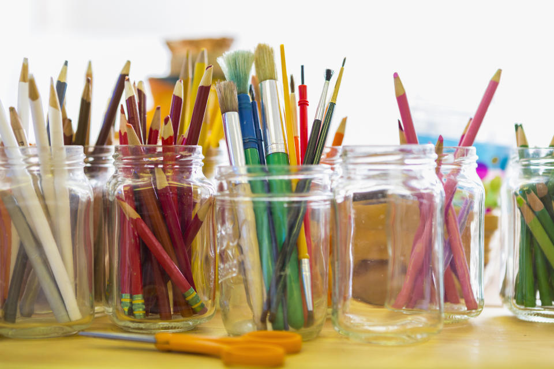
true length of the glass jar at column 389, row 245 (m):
0.13
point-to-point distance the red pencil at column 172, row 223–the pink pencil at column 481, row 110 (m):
0.23
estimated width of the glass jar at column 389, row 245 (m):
0.07
